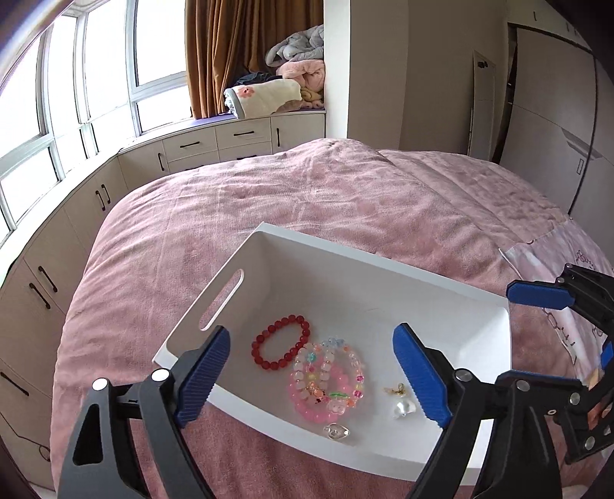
The surface at (455, 363) and the surface at (352, 187) differ in depth, and the closer of them is the surface at (455, 363).
Looking at the surface at (152, 164) and the surface at (489, 184), the camera sits closer to the surface at (489, 184).
The segment joining the surface at (462, 298) and the surface at (352, 187) has a length of 333 mm.
In camera coordinates, the surface at (462, 298) has a depth of 194 mm.
